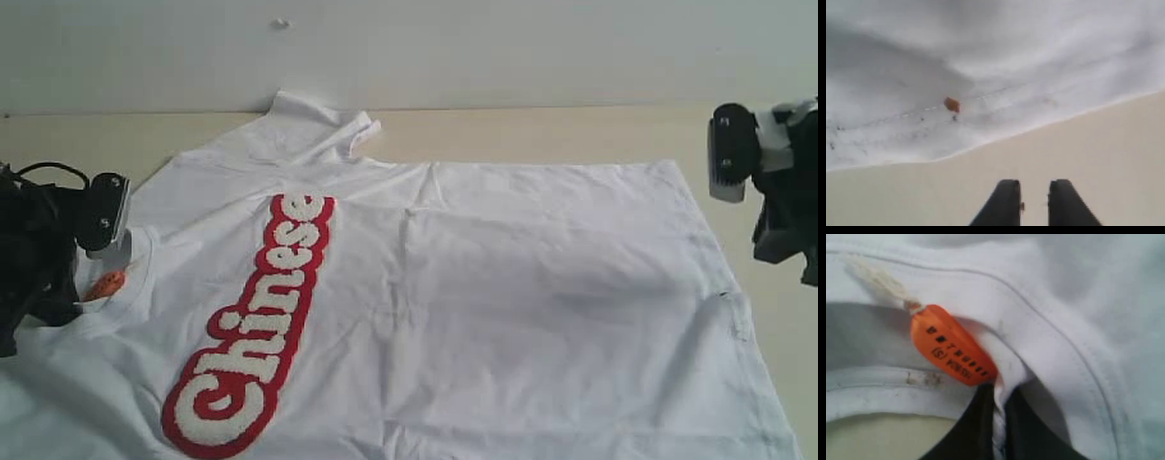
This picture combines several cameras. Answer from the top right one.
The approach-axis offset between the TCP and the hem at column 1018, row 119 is 5 centimeters.
